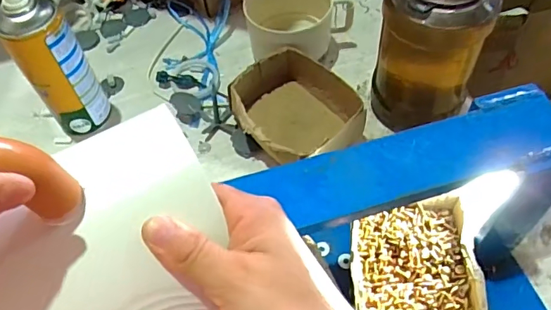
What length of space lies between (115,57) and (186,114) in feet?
0.511

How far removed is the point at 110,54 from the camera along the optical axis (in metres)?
0.654

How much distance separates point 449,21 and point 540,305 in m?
0.266

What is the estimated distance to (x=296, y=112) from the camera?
566 millimetres

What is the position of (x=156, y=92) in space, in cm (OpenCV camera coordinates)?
(-15.4, -8.1, 60.8)

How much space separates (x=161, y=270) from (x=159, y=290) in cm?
1.1

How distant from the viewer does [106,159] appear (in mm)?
266

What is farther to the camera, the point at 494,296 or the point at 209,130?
the point at 209,130

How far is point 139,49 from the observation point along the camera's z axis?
2.165 ft

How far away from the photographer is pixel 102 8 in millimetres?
699

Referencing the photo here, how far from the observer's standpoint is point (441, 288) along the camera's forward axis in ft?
1.323

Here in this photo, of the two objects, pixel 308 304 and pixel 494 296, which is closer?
pixel 308 304

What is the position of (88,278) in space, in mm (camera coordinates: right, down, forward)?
(-95, 63, 240)

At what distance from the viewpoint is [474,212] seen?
0.405m

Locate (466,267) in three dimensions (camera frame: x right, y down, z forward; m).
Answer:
(0.163, 0.097, 0.403)

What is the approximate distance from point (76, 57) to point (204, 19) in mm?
232

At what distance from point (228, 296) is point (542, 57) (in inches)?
34.72

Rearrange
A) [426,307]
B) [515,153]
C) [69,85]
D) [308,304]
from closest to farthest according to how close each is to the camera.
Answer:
[308,304]
[515,153]
[426,307]
[69,85]

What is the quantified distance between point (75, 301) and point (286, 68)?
0.408 metres

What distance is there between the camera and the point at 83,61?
516 mm

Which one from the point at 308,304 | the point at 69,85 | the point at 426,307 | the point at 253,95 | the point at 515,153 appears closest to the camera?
the point at 308,304

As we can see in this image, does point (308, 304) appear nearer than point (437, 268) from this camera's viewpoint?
Yes

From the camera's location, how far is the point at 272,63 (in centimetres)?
55.3
